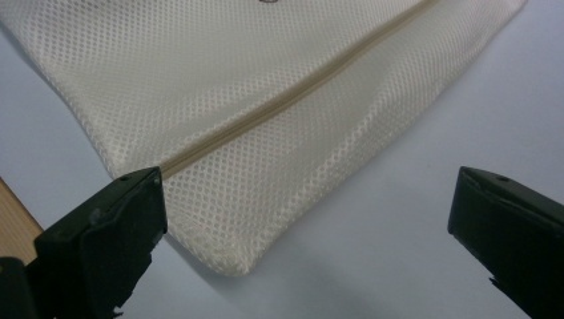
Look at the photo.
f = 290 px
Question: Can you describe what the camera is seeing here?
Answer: A cream-coloured mesh item, which looks like a laundry bag, lies on a pale, smooth surface with a zipper running across it. Dark gripper fingers show at the left and right edges. A bit of brown, wood-like surface is visible at the lower left.

Question: I'm trying to figure out if the spot at x=184, y=40 or the spot at x=277, y=180 is closer to the camera. Which?
Answer: The spot at x=277, y=180

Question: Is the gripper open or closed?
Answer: The gripper is open.

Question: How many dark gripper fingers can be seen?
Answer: Two

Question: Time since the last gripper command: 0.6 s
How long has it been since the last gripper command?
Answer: 0.6 s

Question: Please determine how far apart the zipper located at x=280, y=105 and the spot at x=184, y=40 are.
Answer: 100 millimetres

Question: in the picture how much farther away the spot at x=389, y=299 is than the spot at x=506, y=286
Answer: 74 millimetres

